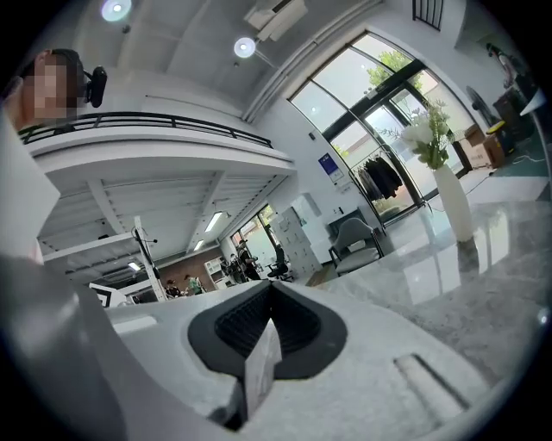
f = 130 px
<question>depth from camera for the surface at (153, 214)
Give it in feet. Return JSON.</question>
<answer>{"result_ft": 7.3}</answer>
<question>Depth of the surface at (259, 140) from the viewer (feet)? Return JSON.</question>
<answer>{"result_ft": 10.9}</answer>
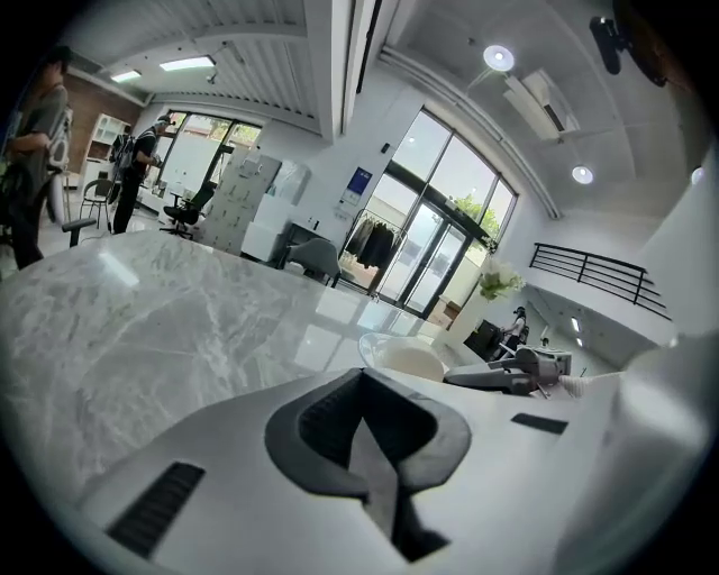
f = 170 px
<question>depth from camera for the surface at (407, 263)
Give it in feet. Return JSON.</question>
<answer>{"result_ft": 11.9}</answer>
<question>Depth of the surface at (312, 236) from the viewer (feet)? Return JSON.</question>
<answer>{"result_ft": 9.0}</answer>
